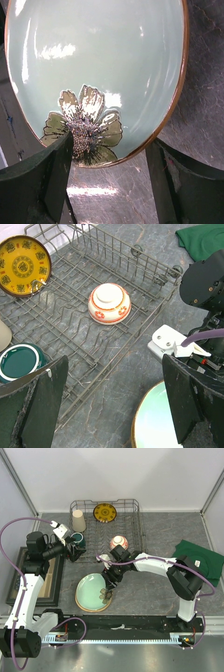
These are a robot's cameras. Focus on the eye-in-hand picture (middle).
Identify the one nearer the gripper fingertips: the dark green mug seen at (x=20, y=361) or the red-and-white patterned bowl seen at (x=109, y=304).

the dark green mug

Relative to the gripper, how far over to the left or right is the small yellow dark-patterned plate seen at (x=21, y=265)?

left 9.4 inches

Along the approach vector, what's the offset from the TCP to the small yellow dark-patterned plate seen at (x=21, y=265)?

13.6 inches

